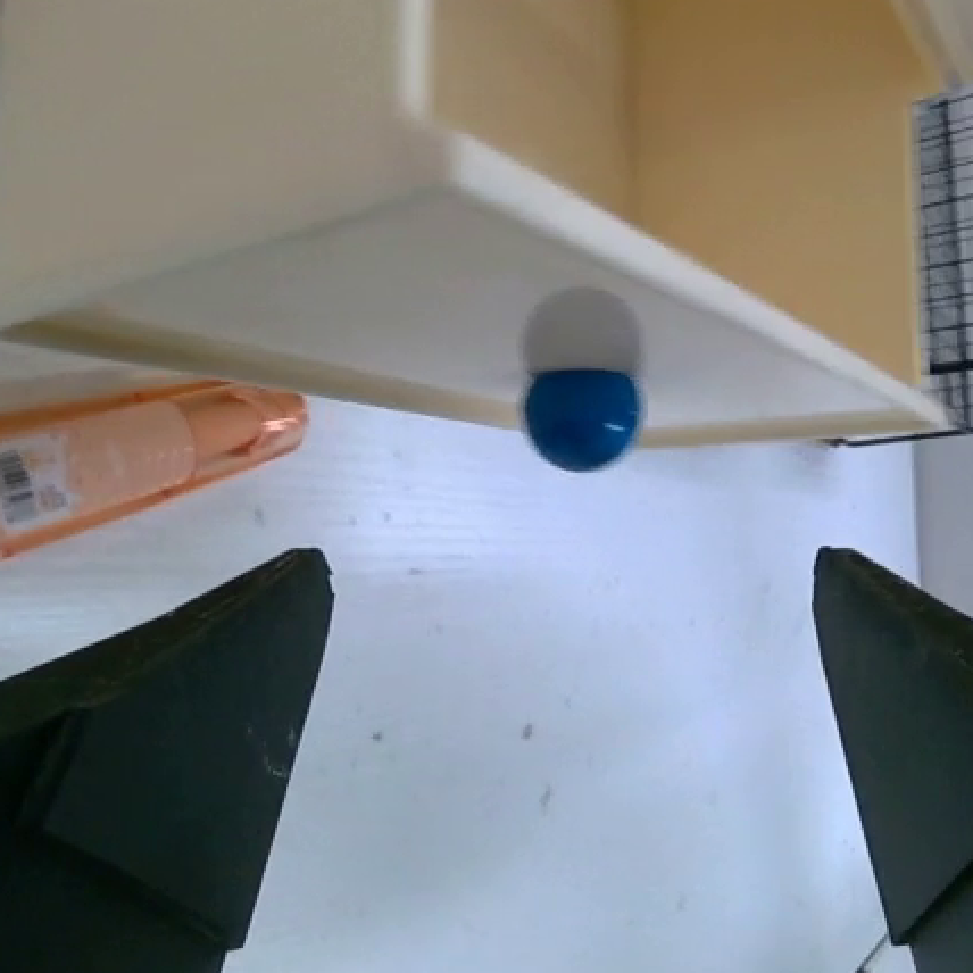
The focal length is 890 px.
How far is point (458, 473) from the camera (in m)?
0.290
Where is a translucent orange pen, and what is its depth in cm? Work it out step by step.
Position in the image: (105, 462)
Edges: (102, 396), (125, 517)
Apparent span = √((125 − 102)² + (517 − 396)²) = 123 px
Physical span ≈ 2.5 cm
Distance = focal length × physical span ÷ apparent span = 890 × 2.5 ÷ 123 = 18.1 cm
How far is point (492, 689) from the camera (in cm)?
29.6
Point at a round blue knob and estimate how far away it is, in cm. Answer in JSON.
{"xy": [583, 417], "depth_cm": 13.5}
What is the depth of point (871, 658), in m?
0.107
